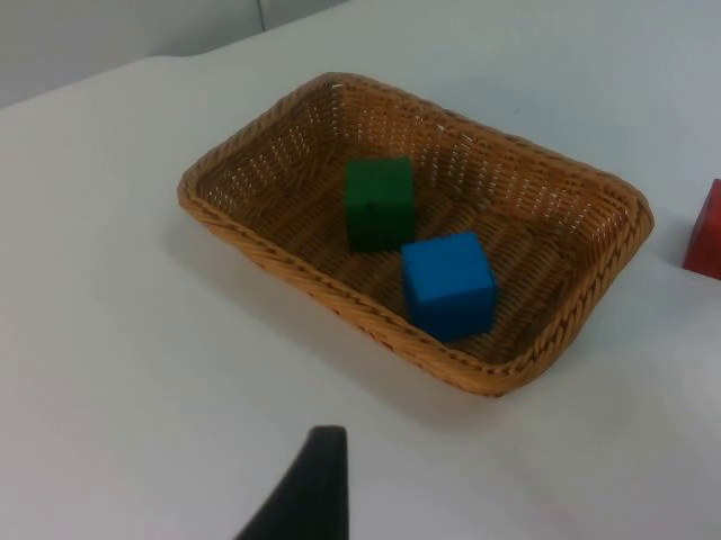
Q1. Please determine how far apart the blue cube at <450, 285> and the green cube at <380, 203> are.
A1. approximately 88mm

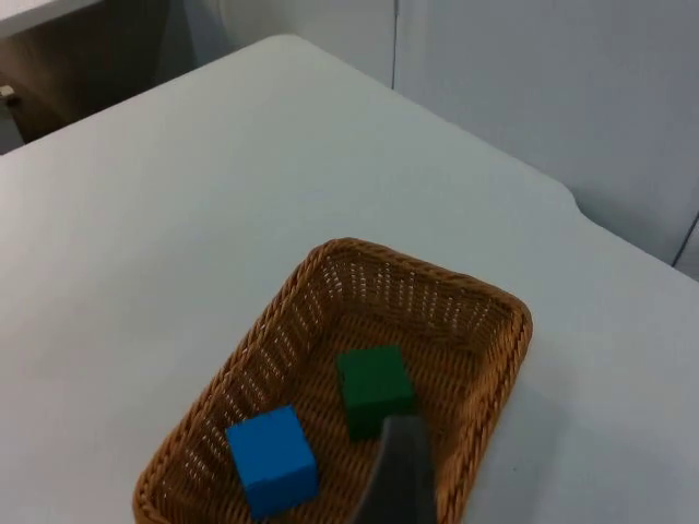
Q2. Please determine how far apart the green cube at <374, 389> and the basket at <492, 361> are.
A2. approximately 109mm

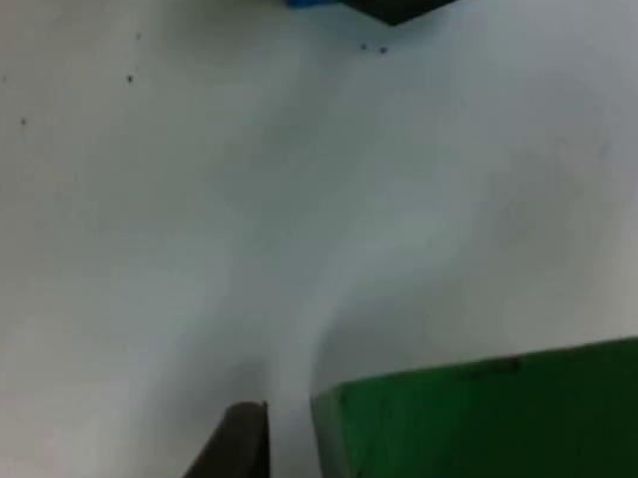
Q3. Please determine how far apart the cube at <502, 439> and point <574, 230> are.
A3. approximately 82mm

